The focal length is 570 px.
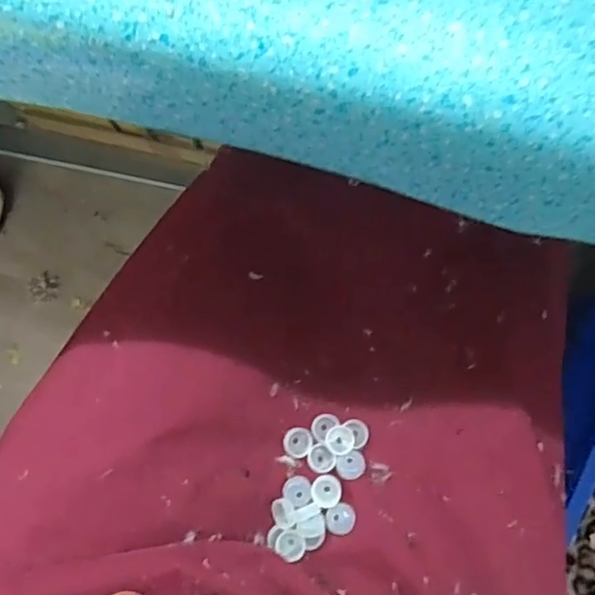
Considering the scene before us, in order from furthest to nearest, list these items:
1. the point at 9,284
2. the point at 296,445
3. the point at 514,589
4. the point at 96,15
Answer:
1. the point at 9,284
2. the point at 296,445
3. the point at 514,589
4. the point at 96,15

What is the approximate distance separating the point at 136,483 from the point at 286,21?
231 mm

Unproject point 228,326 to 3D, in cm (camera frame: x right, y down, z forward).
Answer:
(-3.9, 1.6, 32.3)

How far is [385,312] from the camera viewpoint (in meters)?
0.350

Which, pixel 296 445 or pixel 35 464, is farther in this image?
pixel 296 445

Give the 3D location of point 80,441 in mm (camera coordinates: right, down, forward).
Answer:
(-115, 76, 303)

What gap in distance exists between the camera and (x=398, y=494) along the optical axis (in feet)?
1.040

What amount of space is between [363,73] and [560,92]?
58mm

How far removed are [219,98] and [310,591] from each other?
9.83 inches

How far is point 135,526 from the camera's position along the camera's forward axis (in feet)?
0.947

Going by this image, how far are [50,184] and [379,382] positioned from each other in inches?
29.55

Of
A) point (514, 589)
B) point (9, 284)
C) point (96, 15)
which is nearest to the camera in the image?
point (96, 15)

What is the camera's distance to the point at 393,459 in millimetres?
328

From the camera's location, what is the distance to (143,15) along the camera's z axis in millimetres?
163

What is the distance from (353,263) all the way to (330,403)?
0.085 m

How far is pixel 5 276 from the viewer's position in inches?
35.14

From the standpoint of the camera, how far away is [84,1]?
163 mm

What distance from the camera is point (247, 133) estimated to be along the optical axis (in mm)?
189

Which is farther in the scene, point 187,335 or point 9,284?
point 9,284

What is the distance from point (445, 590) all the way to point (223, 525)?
0.119m

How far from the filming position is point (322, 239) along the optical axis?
0.348 meters

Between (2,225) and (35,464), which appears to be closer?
(35,464)

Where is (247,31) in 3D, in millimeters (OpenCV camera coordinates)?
(-14, -76, 164)
